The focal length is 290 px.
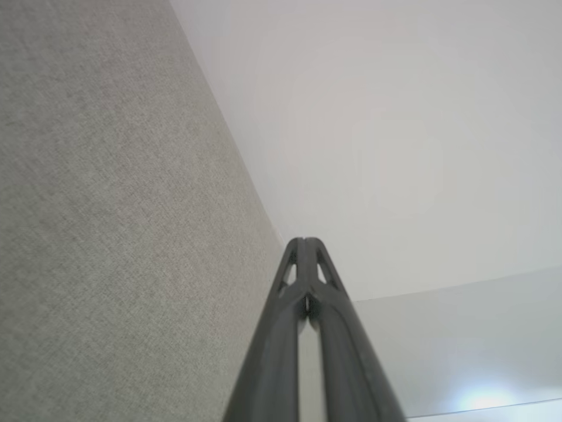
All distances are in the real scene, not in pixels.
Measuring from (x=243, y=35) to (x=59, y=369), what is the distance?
1.611 feet

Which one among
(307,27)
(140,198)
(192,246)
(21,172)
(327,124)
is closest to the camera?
(21,172)

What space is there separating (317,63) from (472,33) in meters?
0.239

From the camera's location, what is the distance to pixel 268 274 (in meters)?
0.392

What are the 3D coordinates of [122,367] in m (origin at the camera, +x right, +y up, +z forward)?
(-0.093, -0.091, 0.174)

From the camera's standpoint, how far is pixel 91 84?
0.633 ft

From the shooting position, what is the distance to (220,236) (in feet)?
0.973

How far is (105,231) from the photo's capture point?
17.8 cm

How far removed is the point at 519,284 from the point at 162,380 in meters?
0.822

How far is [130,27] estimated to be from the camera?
0.814 ft

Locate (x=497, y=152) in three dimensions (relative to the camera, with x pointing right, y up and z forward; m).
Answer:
(0.395, 0.108, 0.487)

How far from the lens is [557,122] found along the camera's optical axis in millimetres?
431

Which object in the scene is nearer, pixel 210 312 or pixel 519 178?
pixel 210 312

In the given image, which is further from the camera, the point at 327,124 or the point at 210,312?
the point at 327,124

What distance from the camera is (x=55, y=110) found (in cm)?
16.5

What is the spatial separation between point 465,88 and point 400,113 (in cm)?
10.8

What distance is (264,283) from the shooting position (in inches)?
14.65

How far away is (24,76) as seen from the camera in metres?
0.152

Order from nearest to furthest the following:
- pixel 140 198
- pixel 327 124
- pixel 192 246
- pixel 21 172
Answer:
pixel 21 172 → pixel 140 198 → pixel 192 246 → pixel 327 124

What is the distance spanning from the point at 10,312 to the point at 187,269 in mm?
116

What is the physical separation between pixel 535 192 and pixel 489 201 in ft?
0.281

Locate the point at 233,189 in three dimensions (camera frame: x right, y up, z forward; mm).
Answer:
(-59, 27, 355)

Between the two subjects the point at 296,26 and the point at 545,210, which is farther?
the point at 545,210
